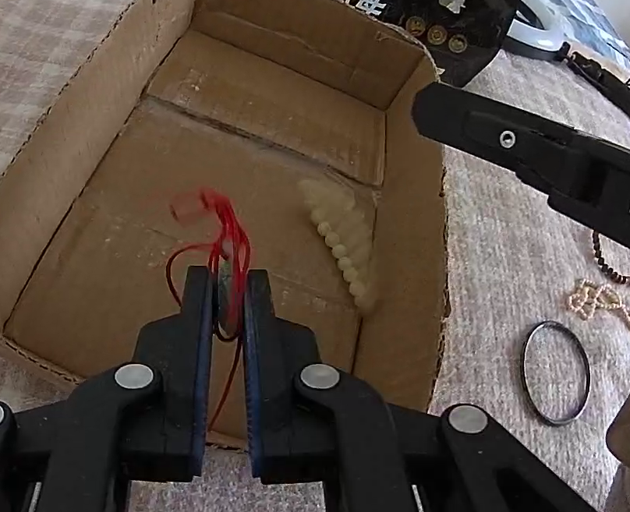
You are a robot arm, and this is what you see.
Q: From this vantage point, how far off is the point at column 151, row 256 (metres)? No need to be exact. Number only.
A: 0.21
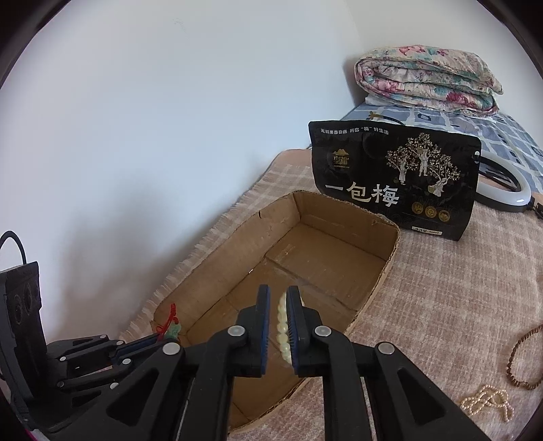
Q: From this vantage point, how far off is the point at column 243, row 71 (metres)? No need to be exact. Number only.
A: 0.36
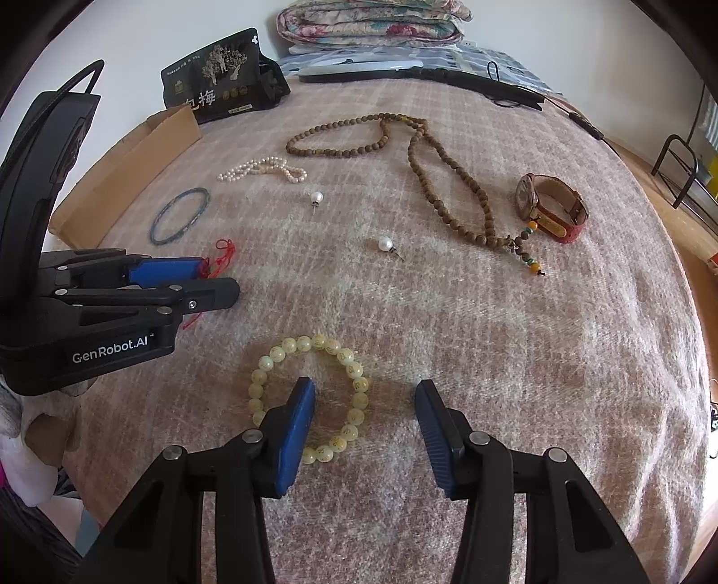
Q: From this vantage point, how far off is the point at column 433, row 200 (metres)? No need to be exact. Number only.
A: 0.17
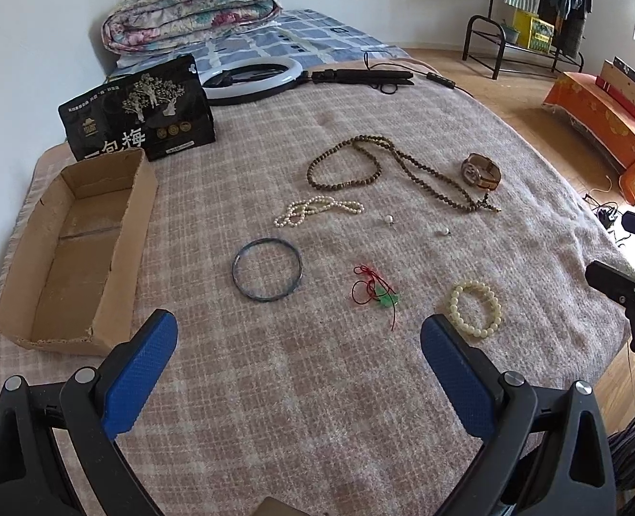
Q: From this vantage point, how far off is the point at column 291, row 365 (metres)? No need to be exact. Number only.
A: 0.24
